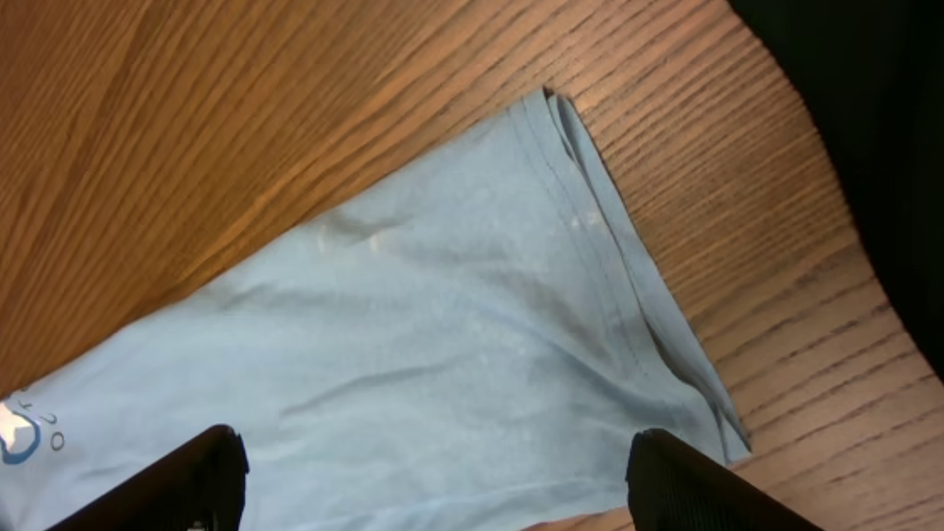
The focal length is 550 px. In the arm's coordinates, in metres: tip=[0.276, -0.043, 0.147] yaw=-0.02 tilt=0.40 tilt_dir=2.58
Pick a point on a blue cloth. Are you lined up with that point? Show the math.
Blue cloth: at (437, 353)
Where the gripper would land: (559, 265)
Error right in the picture ~ -0.056 m
Error up in the picture ~ -0.049 m
Picture right, in the arm's axes = (cos(yaw), sin(yaw)) = (cos(-0.02), sin(-0.02)) = (1.000, -0.020)
Picture up, in the arm's axes = (-sin(yaw), cos(yaw)) = (0.020, 1.000)
Move = error right * picture right + error up * picture up = -0.056 * (1.000, -0.020) + (-0.049) * (0.020, 1.000) = (-0.057, -0.048) m
Goal = tip + move = (0.276, -0.043) + (-0.057, -0.048) = (0.219, -0.091) m
Distance to move = sqrt((-0.057)**2 + (-0.048)**2) = 0.075 m
Lined up (within 0.02 m)? 0.075 >= 0.02, so no
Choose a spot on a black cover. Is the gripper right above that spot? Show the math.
Black cover: at (864, 24)
Where the gripper would land: (559, 265)
Error right in the picture ~ 0.095 m
Error up in the picture ~ 0.091 m
Picture right, in the arm's axes = (cos(yaw), sin(yaw)) = (cos(-0.02), sin(-0.02)) = (1.000, -0.020)
Picture up, in the arm's axes = (-sin(yaw), cos(yaw)) = (0.020, 1.000)
Move = error right * picture right + error up * picture up = 0.095 * (1.000, -0.020) + 0.091 * (0.020, 1.000) = (0.097, 0.089) m
Goal = tip + move = (0.276, -0.043) + (0.097, 0.089) = (0.373, 0.046) m
Distance to move = sqrt(0.097**2 + 0.089**2) = 0.132 m
Lined up (within 0.02 m)? 0.132 >= 0.02, so no
